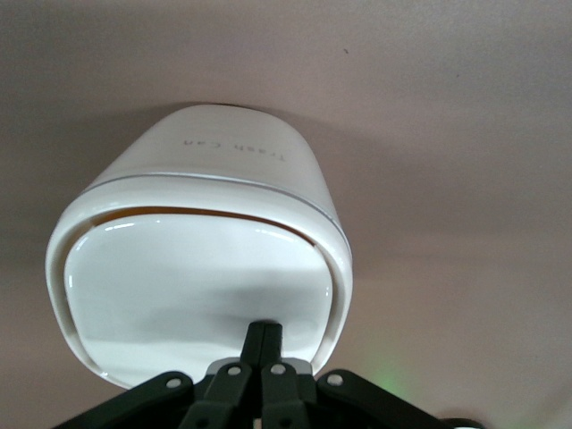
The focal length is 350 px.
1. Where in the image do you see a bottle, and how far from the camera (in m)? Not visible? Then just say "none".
none
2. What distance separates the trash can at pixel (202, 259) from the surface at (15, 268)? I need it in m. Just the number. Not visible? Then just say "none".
0.281
